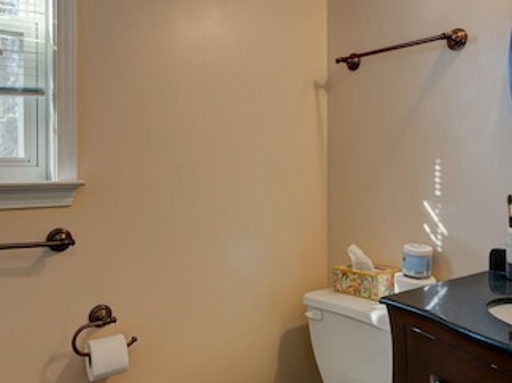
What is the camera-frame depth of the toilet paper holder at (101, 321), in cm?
155.5
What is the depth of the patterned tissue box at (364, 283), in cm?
175.2
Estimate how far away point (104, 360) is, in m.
1.49
